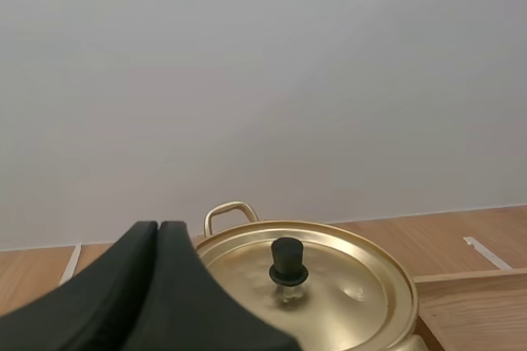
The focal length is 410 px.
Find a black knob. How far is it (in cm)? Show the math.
Location: (286, 272)
Edges: (288, 238), (288, 285)
Size in the image = 285 - 238 = 47 px
True size ≈ 3.2 cm
Distance = focal length · true size / size in the image = 410 · 3.2 / 47 = 27.9 cm
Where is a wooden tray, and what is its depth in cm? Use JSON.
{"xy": [475, 314], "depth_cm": 33.3}
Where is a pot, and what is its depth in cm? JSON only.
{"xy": [315, 280], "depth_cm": 28.9}
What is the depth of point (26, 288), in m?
0.43
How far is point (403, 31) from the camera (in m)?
0.45
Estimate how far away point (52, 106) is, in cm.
45.5
